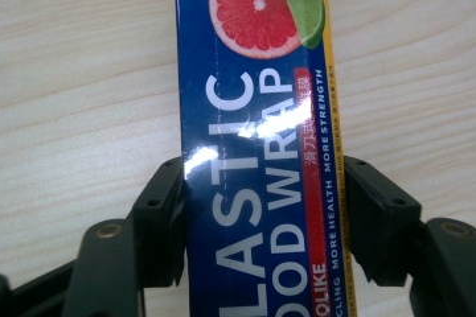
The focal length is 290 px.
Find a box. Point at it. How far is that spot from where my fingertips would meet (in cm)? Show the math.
Where the fingertips would meet: at (258, 177), depth ≈ 11.4 cm
Box: at (270, 259), depth ≈ 8.3 cm
Forward = object depth - fingertip depth = 8.3 - 11.4 = -3.1 cm
Right of the fingertips ≈ 0.1 cm
Down from the fingertips ≈ 2.2 cm
Distance = √(forward² + right² + down²) = √((-3.1)² + 0.1² + 2.2²) = 3.8 cm
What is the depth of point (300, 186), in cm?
8.6
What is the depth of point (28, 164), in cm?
12.7
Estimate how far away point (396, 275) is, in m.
0.075
